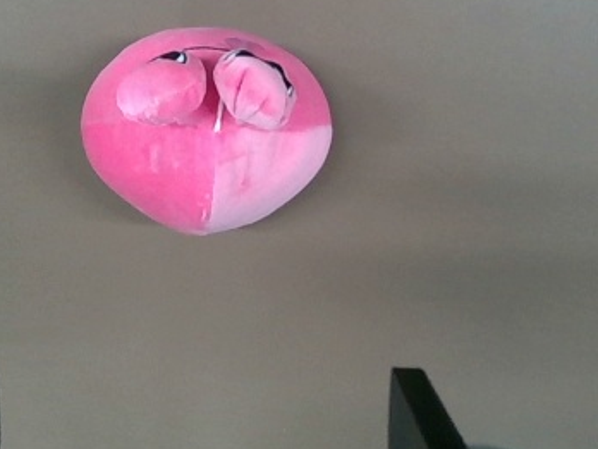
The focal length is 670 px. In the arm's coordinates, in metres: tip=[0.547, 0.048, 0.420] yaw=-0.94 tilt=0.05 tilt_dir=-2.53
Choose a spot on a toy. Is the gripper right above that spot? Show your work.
Toy: pixel (203, 123)
Going straight down, the gripper lands at: (224, 159)
Gap right in the picture ≈ -0.014 m
Gap up in the picture ≈ 0.025 m
Picture right, in the arm's axes = (cos(yaw), sin(yaw)) = (cos(-0.94), sin(-0.94)) = (0.590, -0.808)
Picture up, in the arm's axes = (-sin(yaw), cos(yaw)) = (0.808, 0.590)
Move = gap right × picture right + gap up × picture up = -0.014 × (0.590, -0.808) + 0.025 × (0.808, 0.590) = (0.012, 0.026) m
Goal = tip + move = (0.547, 0.048) + (0.012, 0.026) = (0.559, 0.074) m
Length of the move = √(0.012² + 0.026²) = 0.029 m
Lined up (within 0.02 m)? 0.029 ≥ 0.02, so no
